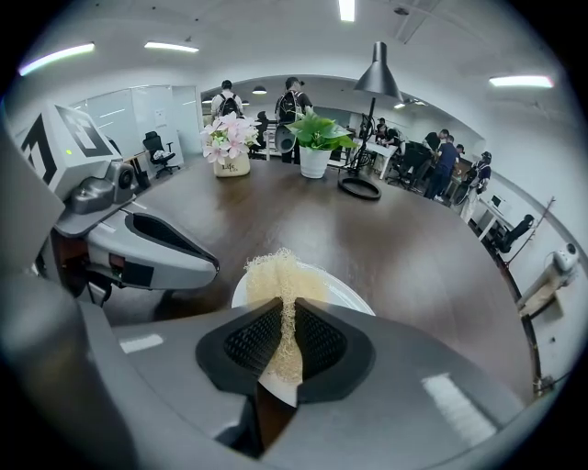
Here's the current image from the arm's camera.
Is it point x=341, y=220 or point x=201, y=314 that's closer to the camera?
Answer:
point x=201, y=314
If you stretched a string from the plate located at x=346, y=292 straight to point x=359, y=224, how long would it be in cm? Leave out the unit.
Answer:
17.0
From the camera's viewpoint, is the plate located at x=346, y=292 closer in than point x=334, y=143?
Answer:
yep
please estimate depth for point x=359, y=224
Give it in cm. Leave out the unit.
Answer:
26.5
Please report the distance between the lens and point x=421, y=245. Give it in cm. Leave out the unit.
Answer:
22.9
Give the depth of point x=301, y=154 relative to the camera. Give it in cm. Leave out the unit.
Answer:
41.2
